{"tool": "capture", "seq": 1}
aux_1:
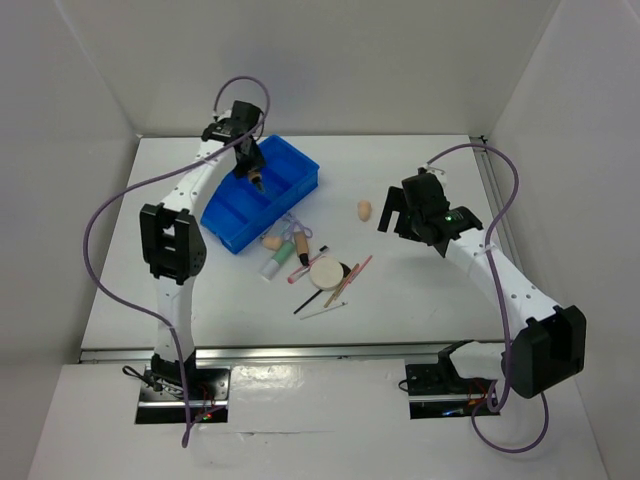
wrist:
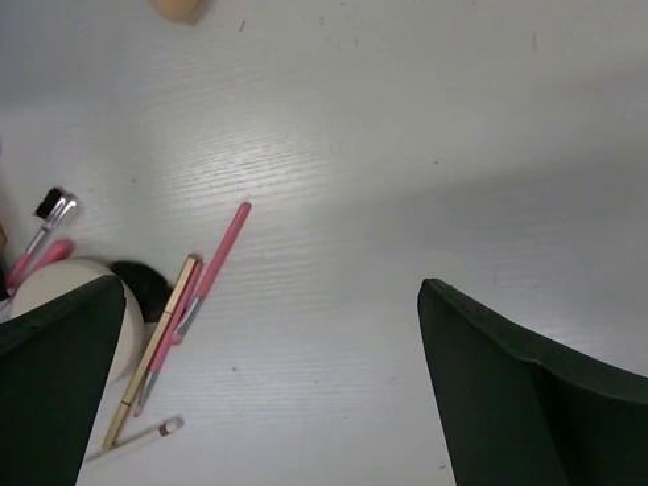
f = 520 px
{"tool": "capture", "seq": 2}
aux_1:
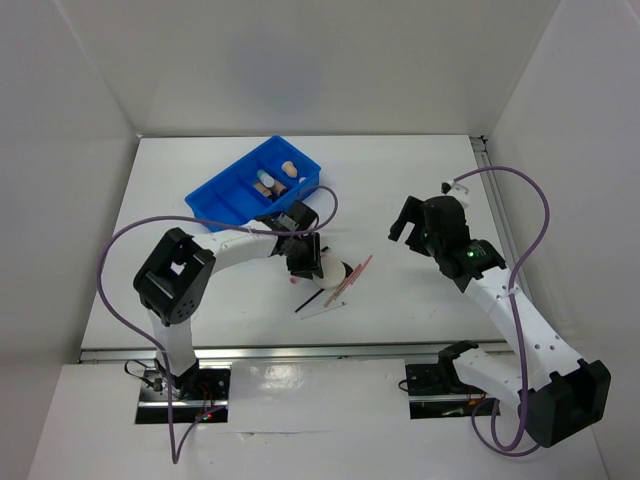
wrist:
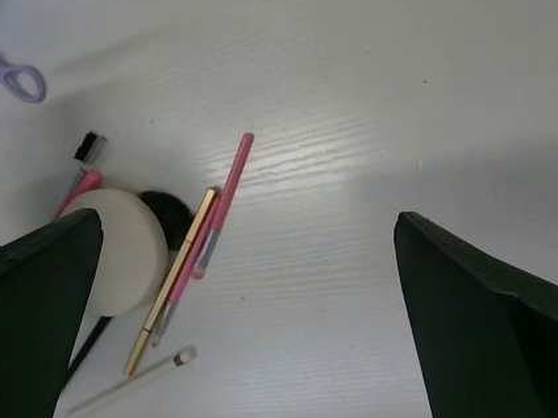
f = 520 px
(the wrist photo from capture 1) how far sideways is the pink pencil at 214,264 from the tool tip Left: 4.1 cm
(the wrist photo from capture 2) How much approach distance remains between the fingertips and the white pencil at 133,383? 3.2 cm
